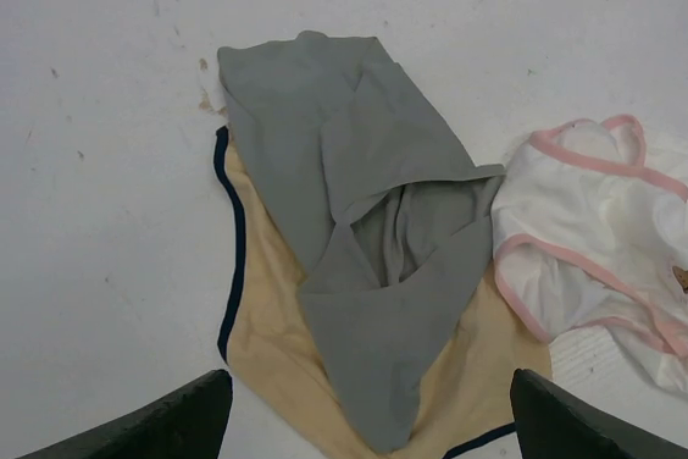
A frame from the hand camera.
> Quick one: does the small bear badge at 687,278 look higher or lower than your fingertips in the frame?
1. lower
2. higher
2.
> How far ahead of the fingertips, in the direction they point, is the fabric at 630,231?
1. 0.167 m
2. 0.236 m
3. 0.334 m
1.
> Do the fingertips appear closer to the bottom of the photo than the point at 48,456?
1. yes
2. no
2.
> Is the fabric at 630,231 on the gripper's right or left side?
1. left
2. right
2.
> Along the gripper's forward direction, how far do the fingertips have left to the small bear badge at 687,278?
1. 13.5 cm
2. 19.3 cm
1.
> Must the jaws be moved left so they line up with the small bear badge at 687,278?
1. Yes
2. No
2.
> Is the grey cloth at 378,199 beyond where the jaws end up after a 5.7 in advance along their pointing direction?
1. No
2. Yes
2.
